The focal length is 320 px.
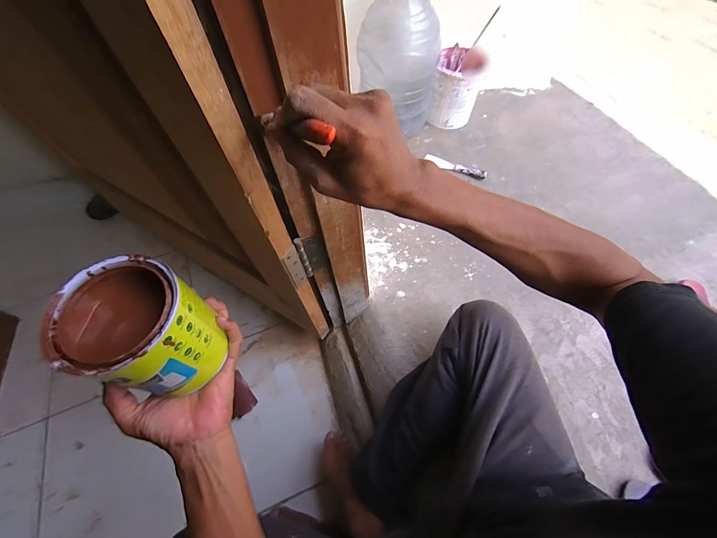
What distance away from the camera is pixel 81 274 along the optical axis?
0.281 m

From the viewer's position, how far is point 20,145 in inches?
46.11

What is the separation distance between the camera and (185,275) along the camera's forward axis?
1014mm

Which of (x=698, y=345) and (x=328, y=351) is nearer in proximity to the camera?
(x=698, y=345)

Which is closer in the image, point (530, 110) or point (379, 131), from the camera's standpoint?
point (379, 131)

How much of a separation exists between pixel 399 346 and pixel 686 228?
914 mm

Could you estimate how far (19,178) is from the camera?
1210 mm

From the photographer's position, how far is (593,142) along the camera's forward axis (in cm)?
111.3

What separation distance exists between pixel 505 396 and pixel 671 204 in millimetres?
908

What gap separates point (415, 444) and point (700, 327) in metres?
0.451

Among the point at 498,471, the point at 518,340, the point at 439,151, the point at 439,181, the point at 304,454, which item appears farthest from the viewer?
the point at 439,151

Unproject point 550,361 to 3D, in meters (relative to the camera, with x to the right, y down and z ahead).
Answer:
(0.426, 0.205, 0.702)

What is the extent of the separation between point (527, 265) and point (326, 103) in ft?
0.773

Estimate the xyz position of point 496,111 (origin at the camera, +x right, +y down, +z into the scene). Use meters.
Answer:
(0.504, -0.576, 1.158)

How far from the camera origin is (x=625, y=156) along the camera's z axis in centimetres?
106.3

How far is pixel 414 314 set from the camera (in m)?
0.759

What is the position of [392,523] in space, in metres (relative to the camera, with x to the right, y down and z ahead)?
(0.056, 0.418, 0.520)

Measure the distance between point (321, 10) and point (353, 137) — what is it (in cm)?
13.9

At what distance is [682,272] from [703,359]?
0.800 m

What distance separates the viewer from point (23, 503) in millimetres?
721

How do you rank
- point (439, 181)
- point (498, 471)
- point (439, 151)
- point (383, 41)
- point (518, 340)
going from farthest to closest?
point (439, 151) > point (383, 41) > point (518, 340) > point (498, 471) > point (439, 181)

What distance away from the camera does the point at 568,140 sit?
108.1 centimetres

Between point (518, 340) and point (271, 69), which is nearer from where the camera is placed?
point (271, 69)
